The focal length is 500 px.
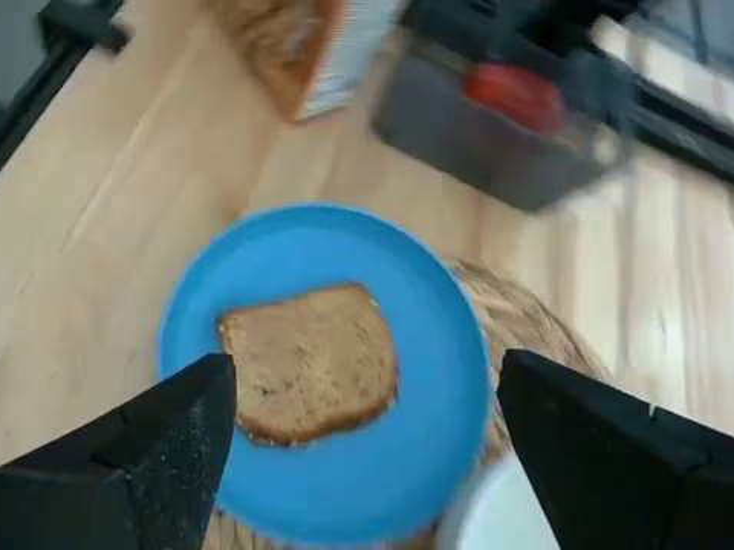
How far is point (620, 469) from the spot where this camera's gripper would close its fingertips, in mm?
51

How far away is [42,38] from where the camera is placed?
1.072 ft

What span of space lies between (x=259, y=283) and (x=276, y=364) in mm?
51

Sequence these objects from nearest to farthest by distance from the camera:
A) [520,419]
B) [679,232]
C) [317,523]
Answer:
[520,419]
[317,523]
[679,232]

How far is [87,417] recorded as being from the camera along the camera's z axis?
0.255 metres

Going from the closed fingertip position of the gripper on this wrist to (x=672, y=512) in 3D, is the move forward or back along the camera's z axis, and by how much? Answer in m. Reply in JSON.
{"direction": "back", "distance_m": 0.044}

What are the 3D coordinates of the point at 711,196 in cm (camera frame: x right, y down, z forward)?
(36.6, -8.4, 55.4)

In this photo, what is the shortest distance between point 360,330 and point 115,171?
0.624 feet

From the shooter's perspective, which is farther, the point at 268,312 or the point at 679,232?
the point at 679,232

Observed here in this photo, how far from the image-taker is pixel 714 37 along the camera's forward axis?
2588 mm

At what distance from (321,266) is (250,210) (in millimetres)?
70

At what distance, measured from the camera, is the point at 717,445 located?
0.068 metres

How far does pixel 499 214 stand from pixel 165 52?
0.295 meters

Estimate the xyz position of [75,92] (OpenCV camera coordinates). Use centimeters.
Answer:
(-19.9, -12.5, 32.3)

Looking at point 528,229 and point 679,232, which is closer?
point 528,229

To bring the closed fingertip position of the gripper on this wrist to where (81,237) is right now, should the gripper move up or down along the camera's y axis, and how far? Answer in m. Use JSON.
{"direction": "up", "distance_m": 0.042}

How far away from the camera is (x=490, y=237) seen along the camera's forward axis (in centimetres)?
41.4

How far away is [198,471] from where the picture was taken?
7.8 centimetres

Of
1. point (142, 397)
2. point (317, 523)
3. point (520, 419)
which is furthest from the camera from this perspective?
point (317, 523)

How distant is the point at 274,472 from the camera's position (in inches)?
10.40

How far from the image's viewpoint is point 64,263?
0.279 meters

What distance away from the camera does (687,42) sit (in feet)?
8.104

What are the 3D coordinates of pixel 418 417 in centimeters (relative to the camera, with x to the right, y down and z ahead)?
(3.0, 8.7, 30.3)

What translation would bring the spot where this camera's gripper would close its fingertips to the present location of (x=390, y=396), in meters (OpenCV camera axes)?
(0.012, 0.054, 0.191)

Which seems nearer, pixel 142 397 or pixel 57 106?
pixel 142 397

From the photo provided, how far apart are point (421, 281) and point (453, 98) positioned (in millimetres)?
129

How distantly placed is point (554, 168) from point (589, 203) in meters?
0.116
